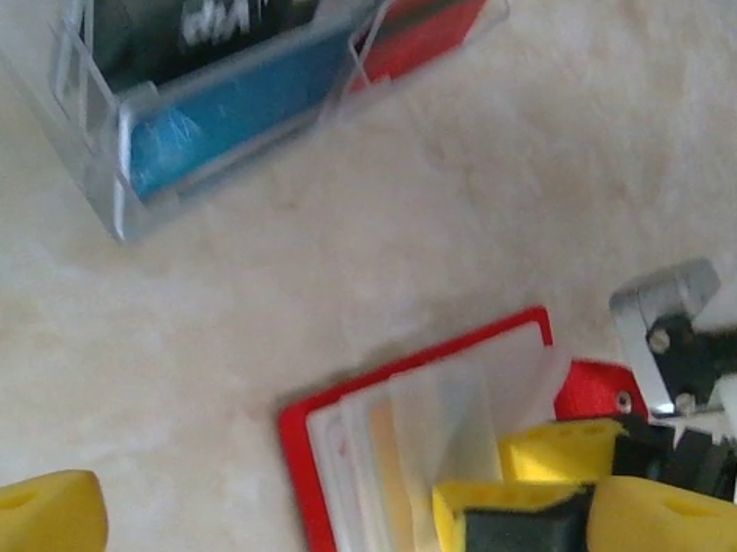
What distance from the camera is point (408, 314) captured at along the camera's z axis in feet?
0.854

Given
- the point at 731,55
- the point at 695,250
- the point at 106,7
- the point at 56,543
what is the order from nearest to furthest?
the point at 56,543
the point at 106,7
the point at 695,250
the point at 731,55

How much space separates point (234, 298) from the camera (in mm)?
212

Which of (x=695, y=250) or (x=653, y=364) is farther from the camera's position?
(x=695, y=250)

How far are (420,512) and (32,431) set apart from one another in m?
0.142

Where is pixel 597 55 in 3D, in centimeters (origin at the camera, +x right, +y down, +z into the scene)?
(13.9, -13.4, 37.8)

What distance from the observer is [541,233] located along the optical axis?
32.2cm

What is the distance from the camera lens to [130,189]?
6.54 inches

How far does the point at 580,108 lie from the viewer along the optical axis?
0.359 meters

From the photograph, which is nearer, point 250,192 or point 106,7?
point 106,7

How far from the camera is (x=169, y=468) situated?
19.1 cm

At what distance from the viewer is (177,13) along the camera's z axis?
151mm

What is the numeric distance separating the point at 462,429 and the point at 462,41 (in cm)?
17.5

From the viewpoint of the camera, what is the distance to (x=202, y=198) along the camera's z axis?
0.210 metres

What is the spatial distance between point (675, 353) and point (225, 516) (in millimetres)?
147

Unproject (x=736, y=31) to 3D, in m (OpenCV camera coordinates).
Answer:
(0.303, -0.202, 0.517)

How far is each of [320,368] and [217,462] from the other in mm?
51

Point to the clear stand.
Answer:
[111, 198]
